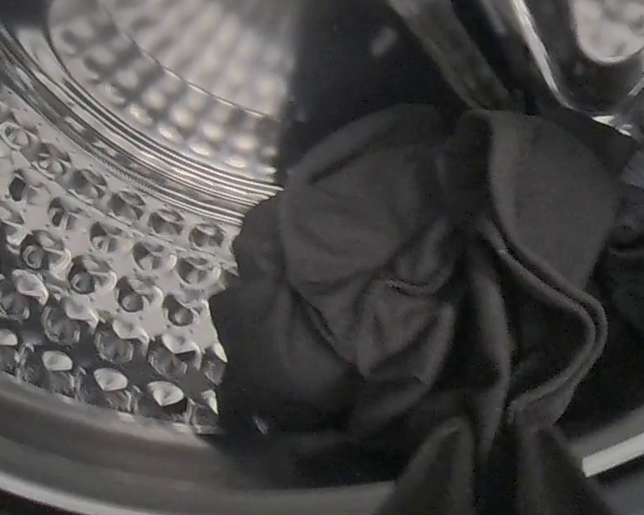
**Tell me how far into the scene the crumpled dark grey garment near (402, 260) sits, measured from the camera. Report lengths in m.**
Approximately 0.133 m.

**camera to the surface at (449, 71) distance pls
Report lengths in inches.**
Approximately 9.0 in.

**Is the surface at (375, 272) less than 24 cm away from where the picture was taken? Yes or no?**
Yes.

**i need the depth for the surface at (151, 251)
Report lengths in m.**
Approximately 0.263 m.

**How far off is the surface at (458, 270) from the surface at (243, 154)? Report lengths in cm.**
Approximately 21.3 cm.

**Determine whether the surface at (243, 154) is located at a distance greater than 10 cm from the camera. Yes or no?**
Yes.

